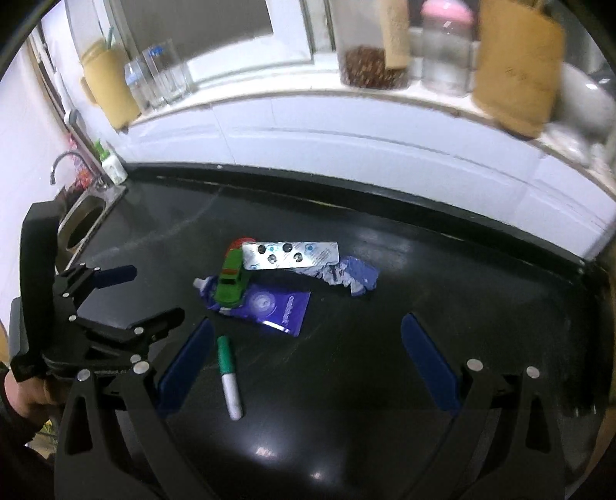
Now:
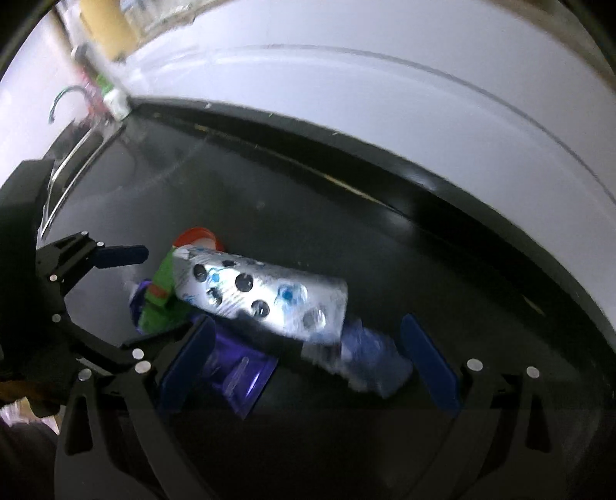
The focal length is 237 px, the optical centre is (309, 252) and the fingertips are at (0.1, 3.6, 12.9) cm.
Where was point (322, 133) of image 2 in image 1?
[315, 177]
